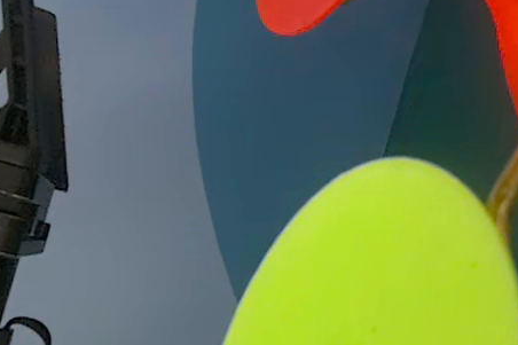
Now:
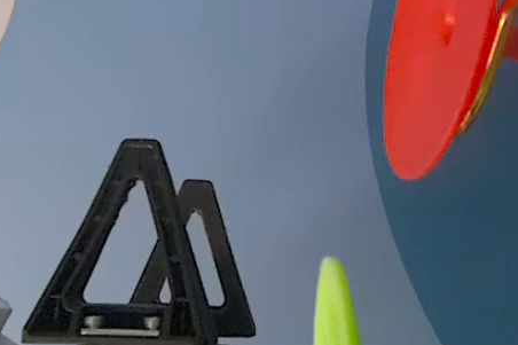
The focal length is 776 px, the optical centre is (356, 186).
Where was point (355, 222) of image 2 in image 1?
[166, 110]
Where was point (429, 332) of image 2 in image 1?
[218, 248]
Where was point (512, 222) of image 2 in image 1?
[319, 156]
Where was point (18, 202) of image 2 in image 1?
out of view
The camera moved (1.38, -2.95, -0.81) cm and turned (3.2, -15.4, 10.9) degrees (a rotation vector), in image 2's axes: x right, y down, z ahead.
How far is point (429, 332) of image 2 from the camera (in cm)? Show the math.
Match in image 1: (218, 248)
Lens distortion: small, but non-square pixels can throw off triangulation
Estimated depth ≈ 72.0 cm
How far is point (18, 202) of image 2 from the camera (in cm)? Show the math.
Match in image 1: out of view, so can't triangulate
Estimated depth ≈ 63.0 cm
